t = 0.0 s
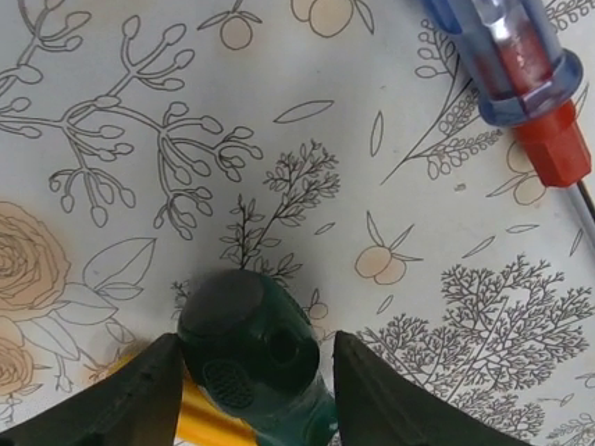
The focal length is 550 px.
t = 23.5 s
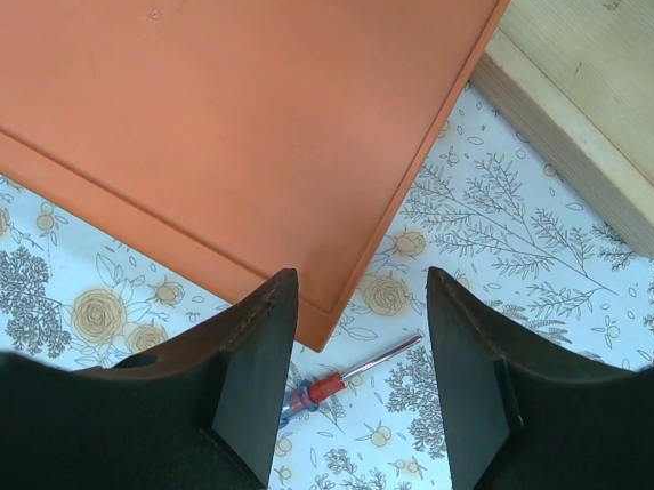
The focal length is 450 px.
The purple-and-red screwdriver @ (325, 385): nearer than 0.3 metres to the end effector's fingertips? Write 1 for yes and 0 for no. 1
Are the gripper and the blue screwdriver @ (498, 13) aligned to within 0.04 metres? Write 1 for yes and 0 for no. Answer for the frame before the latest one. 0
